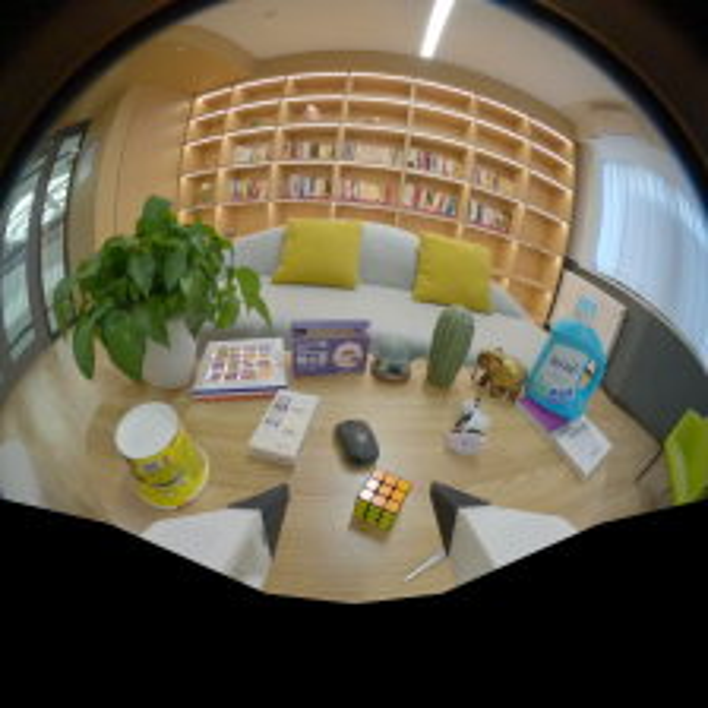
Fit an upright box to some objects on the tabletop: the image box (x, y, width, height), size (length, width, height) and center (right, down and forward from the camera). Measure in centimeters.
- rubik's cube: [354, 471, 57, 60]; [5.4, 5.3, 5.4]; [3.5, 19.2, 32.1] cm
- black computer mouse: [335, 420, 44, 45]; [7.8, 5.4, 3.3]; [0.3, 14.0, 42.1] cm

